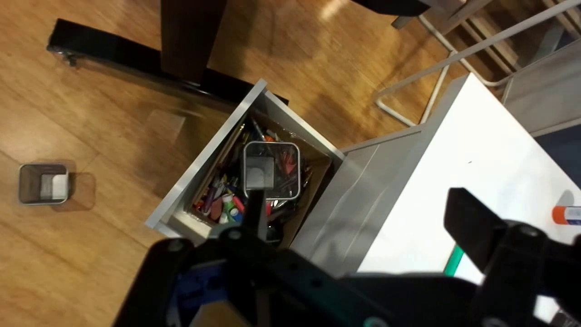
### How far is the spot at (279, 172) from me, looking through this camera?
684mm

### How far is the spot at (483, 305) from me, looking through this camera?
74mm

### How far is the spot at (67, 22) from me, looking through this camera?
824mm

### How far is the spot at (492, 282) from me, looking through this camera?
84mm

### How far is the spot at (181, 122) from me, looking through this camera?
1023mm

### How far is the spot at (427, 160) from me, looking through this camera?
409mm

